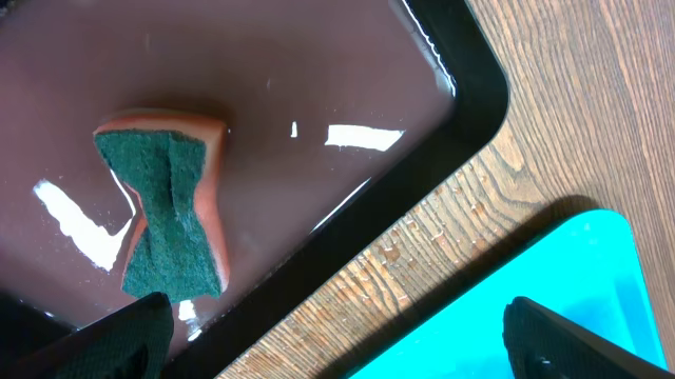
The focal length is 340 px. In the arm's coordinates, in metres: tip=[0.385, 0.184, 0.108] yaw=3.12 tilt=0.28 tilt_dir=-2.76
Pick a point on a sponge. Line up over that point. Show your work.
Sponge: at (160, 147)
Spot straight below the gripper: (288, 185)
Offset right in the image ≈ -0.057 m
Offset up in the image ≈ 0.030 m
Image right, in the arm's axes = (cos(yaw), sin(yaw)) = (cos(3.12), sin(3.12)) = (-1.000, 0.022)
Image up, in the arm's axes = (-sin(yaw), cos(yaw)) = (-0.022, -1.000)
Move = offset right · image right + offset up · image up = -0.057 · (-1.000, 0.022) + 0.030 · (-0.022, -1.000) = (0.056, -0.031) m
Goal = tip + move = (0.385, 0.184) + (0.056, -0.031) = (0.441, 0.153) m
Distance to move = √(0.056² + (-0.031)²) = 0.064 m
Lined up before moving (within 0.02 m)? 0.064 ≥ 0.02, so no
